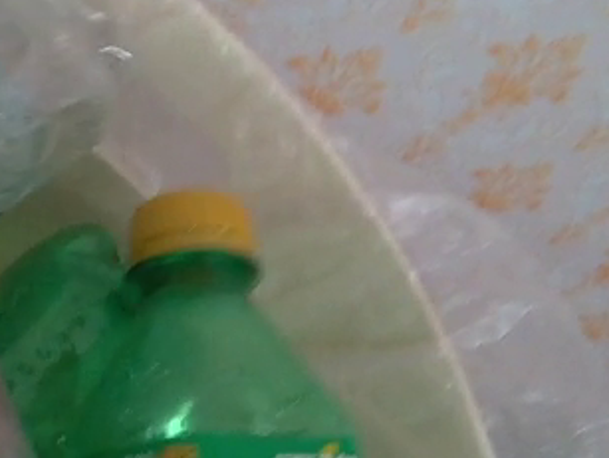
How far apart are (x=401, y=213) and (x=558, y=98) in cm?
24.9

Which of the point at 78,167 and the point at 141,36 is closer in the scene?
the point at 141,36

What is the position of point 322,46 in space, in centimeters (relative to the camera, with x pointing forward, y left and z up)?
(37.2, -0.7, 8.4)

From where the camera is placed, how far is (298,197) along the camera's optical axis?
0.682 ft

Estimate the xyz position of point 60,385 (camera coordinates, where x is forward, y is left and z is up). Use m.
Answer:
(0.175, 0.057, -0.037)

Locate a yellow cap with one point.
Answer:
(189, 225)

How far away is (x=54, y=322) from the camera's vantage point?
18.7 centimetres

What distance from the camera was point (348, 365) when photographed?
0.681 ft

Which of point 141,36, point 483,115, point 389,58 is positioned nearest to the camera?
point 141,36

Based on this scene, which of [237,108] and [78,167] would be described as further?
[78,167]

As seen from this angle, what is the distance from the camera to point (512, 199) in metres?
0.49

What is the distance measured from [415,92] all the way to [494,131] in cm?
5.8

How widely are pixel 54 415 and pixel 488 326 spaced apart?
0.11m

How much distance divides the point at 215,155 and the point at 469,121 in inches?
9.57

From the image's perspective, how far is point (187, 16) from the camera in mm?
195

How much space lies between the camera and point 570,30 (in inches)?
15.08

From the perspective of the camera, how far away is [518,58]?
0.39 meters

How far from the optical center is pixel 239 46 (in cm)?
20.0
